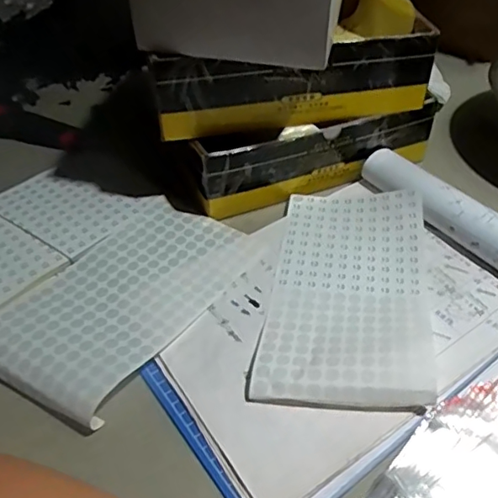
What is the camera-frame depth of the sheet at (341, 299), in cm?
42.6
